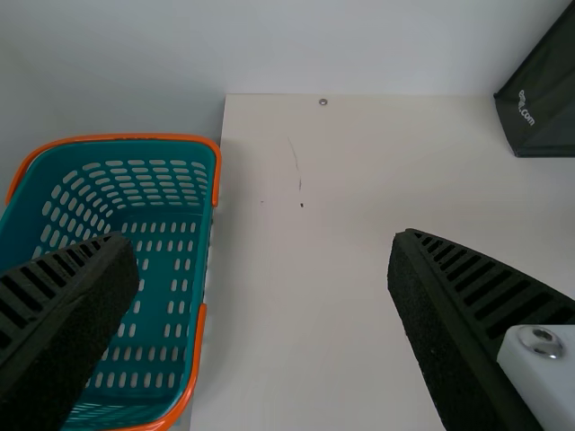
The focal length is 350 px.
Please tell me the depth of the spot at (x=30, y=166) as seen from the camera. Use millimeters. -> That's 450mm.
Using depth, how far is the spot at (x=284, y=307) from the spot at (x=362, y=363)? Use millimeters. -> I get 112mm.
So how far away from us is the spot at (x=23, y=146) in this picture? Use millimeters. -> The spot at (x=23, y=146) sits about 589mm away.
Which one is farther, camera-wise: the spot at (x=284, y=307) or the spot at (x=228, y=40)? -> The farther one is the spot at (x=228, y=40).
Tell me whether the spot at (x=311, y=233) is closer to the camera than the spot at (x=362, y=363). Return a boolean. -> false
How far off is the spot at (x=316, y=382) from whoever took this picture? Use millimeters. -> Approximately 397mm.
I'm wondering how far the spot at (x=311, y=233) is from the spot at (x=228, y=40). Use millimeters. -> About 317mm.
